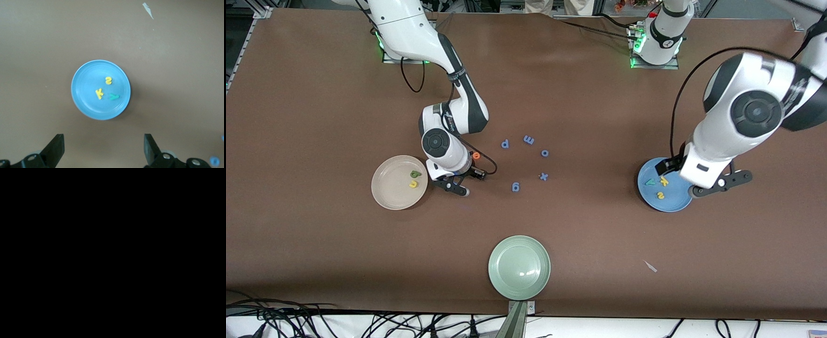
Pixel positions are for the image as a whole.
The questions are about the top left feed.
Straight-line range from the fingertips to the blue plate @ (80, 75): 32 cm.
